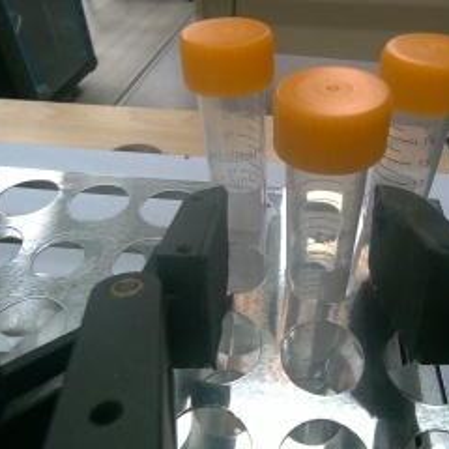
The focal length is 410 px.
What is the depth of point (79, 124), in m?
0.345
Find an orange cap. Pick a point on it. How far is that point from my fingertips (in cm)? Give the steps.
Where the fingertips would meet: pixel (303, 248), depth ≈ 11.2 cm
Orange cap: pixel (333, 101), depth ≈ 6.8 cm
Forward = object depth - fingertip depth = 6.8 - 11.2 = -4.4 cm
Right of the fingertips ≈ 0.2 cm
Down from the fingertips ≈ -2.7 cm
Total distance = √(forward² + right² + down²) = √((-4.4)² + 0.2² + (-2.7)²) = 5.2 cm
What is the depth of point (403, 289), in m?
0.085
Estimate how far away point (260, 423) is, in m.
0.083
